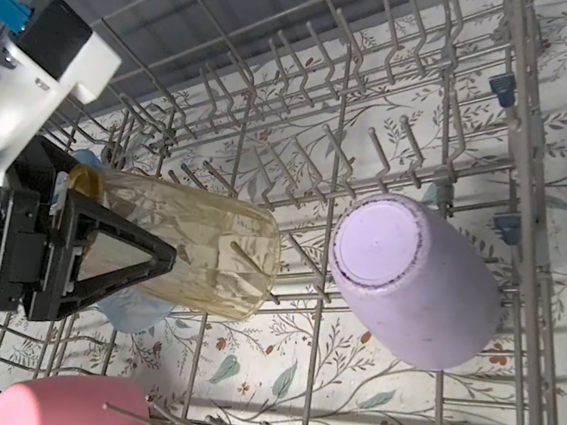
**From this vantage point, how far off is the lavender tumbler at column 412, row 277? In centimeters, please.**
23.5 centimeters.

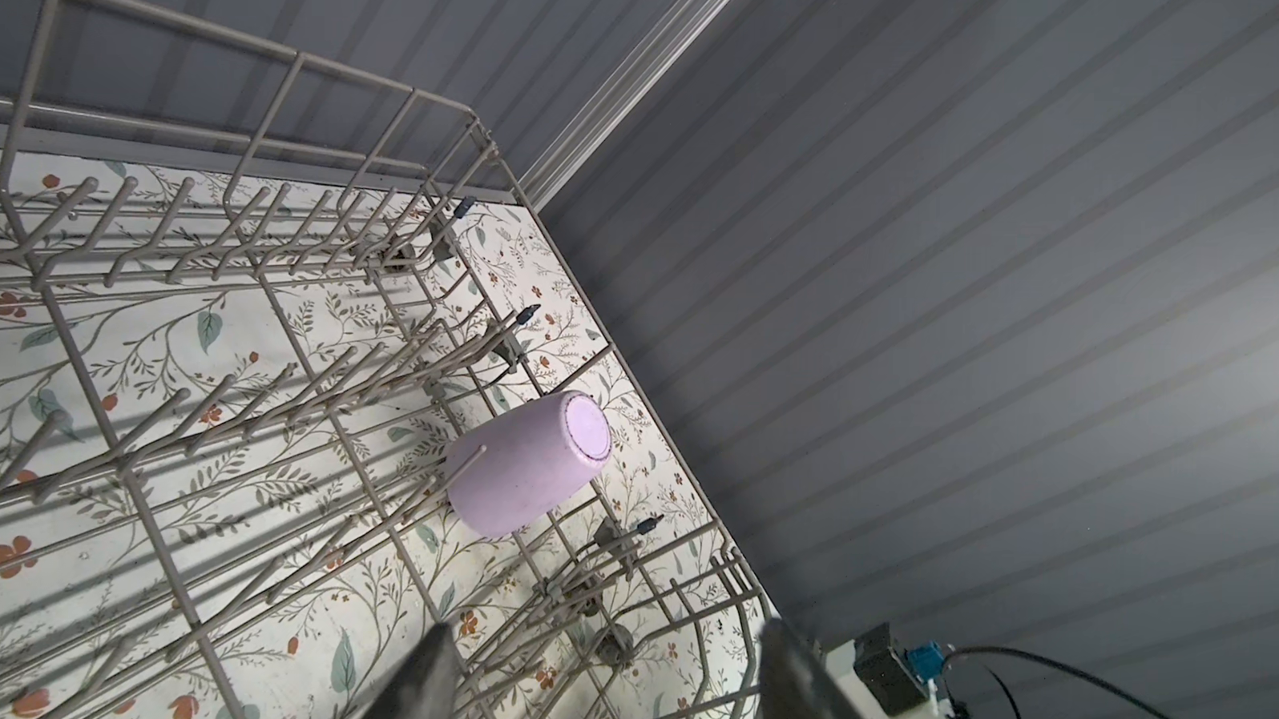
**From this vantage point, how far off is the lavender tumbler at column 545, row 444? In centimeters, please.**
34.5 centimeters.

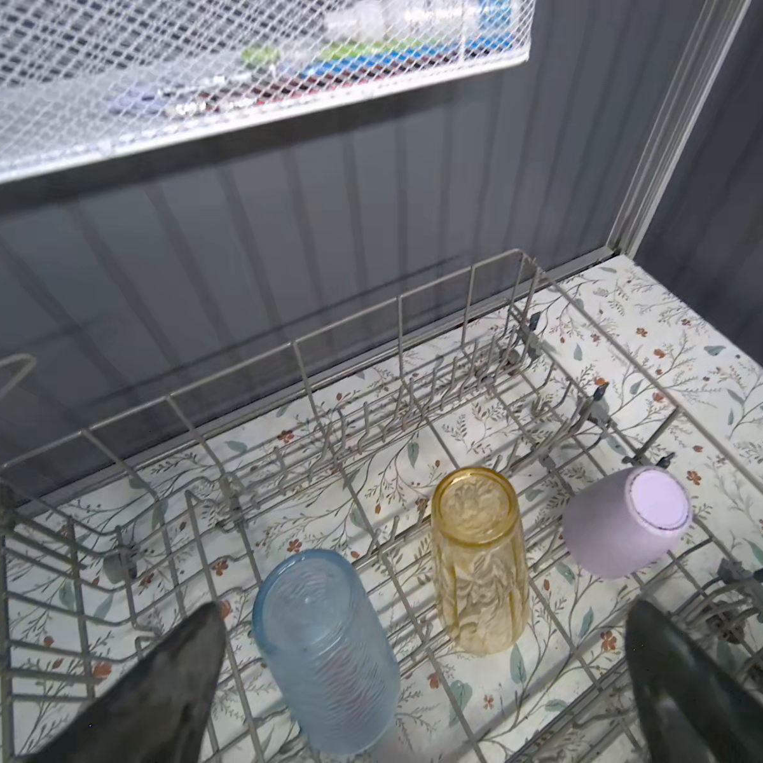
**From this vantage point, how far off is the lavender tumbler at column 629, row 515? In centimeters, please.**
32.3 centimeters.

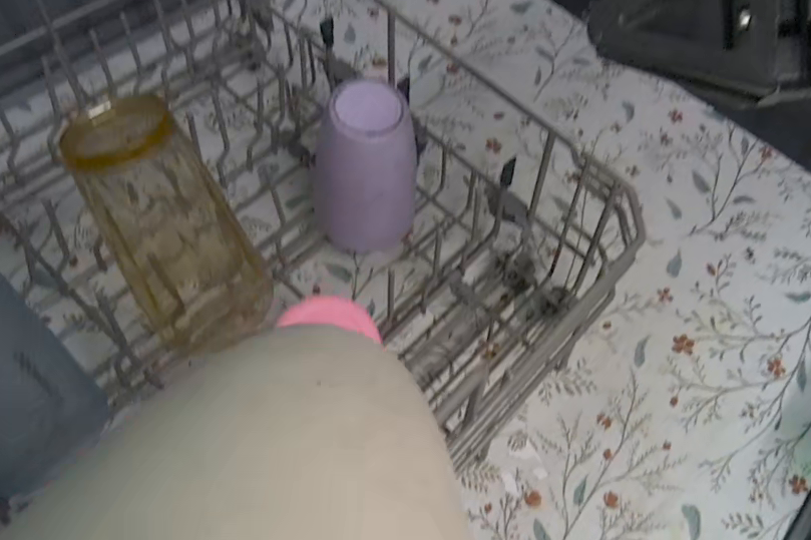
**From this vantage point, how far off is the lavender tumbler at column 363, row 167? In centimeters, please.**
44.9 centimeters.

